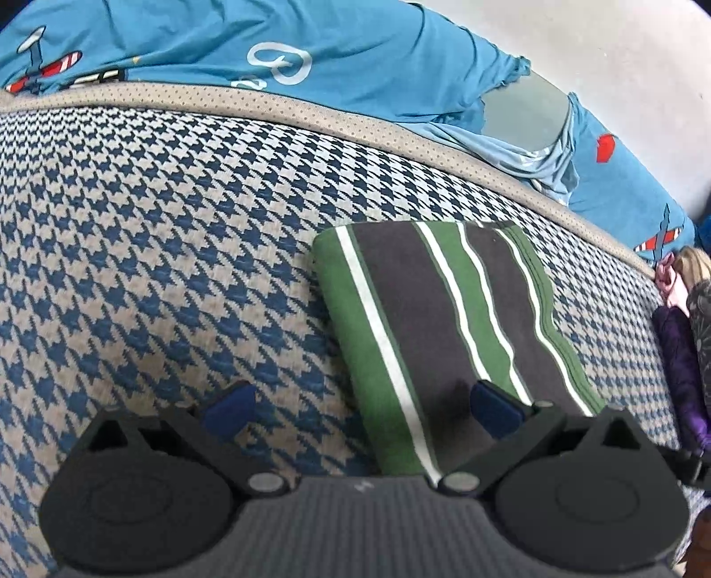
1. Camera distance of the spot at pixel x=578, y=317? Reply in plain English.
The estimated depth of the spot at pixel x=578, y=317 from the camera is 29.6 centimeters.
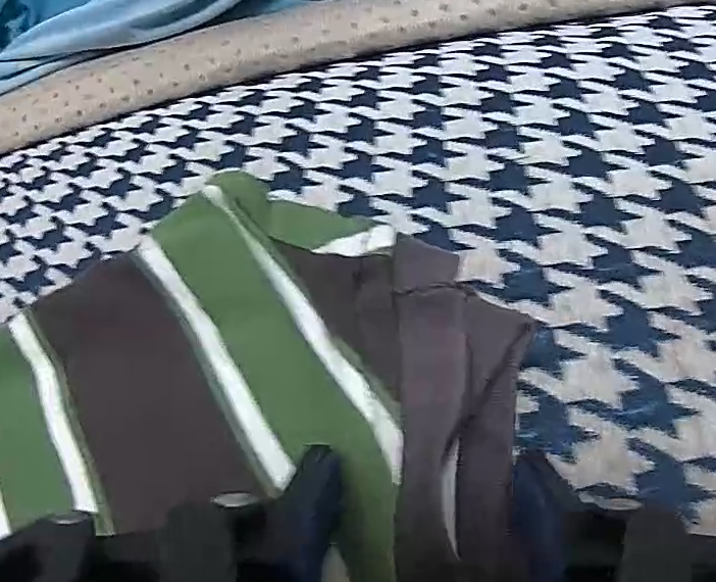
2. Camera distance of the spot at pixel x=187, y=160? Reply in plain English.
The estimated depth of the spot at pixel x=187, y=160 from the camera is 29.1 centimeters.
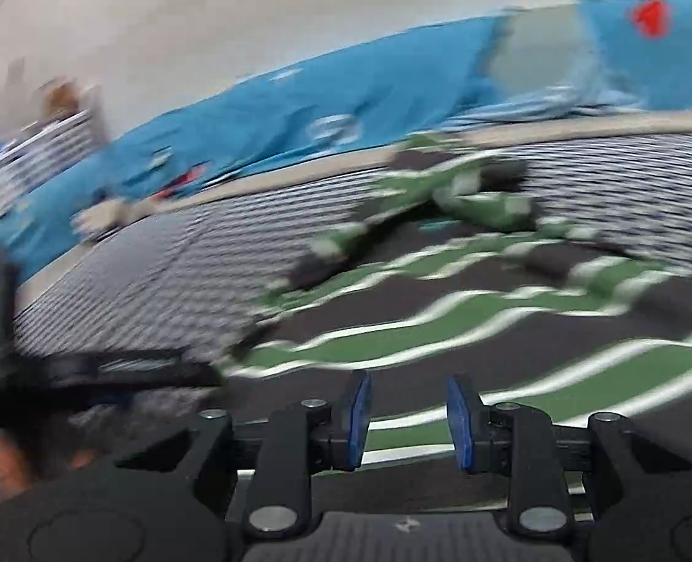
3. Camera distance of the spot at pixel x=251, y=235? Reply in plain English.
The estimated depth of the spot at pixel x=251, y=235 from the camera is 57.0 centimeters.
